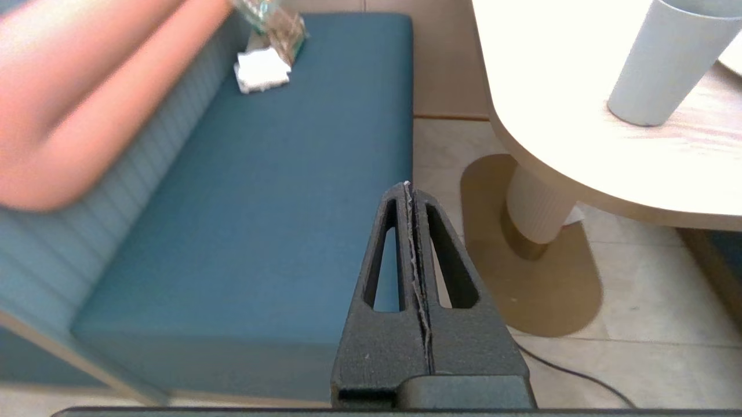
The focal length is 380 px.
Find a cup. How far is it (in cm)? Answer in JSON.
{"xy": [661, 63], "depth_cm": 35.2}
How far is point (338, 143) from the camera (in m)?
0.890
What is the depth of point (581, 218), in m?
1.332
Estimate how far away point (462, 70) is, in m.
1.644
